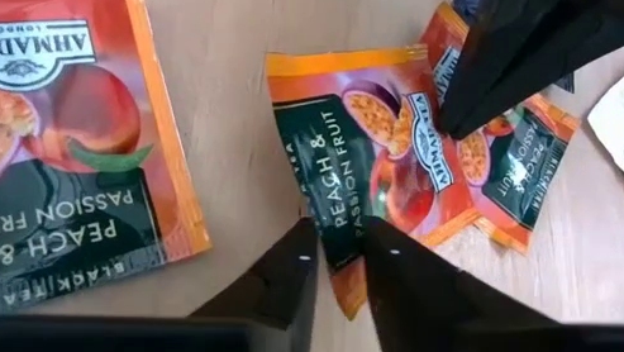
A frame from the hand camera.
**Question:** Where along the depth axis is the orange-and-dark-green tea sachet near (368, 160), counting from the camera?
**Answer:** About 11.4 cm

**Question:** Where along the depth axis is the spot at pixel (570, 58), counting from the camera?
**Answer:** About 11.6 cm

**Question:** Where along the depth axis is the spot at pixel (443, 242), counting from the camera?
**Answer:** About 13.8 cm

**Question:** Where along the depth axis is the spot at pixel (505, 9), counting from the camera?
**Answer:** About 11.2 cm

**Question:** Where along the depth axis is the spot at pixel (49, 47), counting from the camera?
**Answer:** About 9.6 cm

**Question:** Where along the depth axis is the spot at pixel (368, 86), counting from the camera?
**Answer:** About 11.8 cm

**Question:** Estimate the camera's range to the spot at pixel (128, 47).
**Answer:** About 10.5 cm

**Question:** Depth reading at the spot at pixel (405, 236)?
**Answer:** About 9.3 cm

